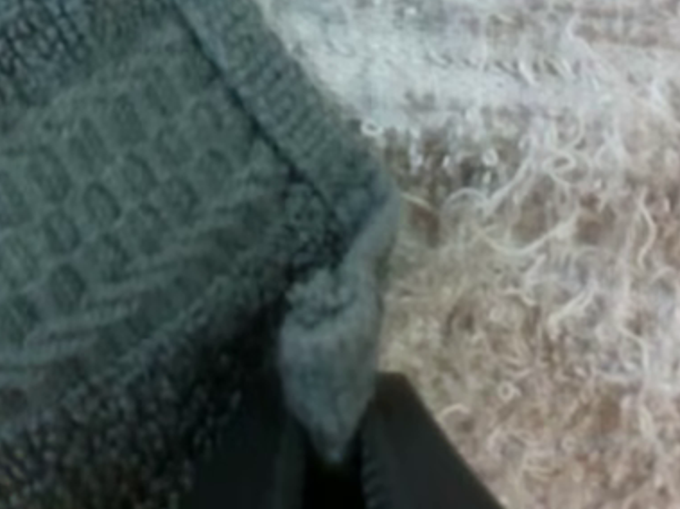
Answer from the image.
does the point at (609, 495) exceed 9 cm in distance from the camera yes
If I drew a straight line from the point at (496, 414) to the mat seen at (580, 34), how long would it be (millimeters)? The distance is about 49 mm.
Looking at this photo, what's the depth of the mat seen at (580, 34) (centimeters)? The depth is 12.8 cm.
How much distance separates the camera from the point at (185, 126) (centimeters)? Somewhere near 13.7 cm.
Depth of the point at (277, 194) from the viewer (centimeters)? Close to 13.9 cm.
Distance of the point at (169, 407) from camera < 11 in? yes
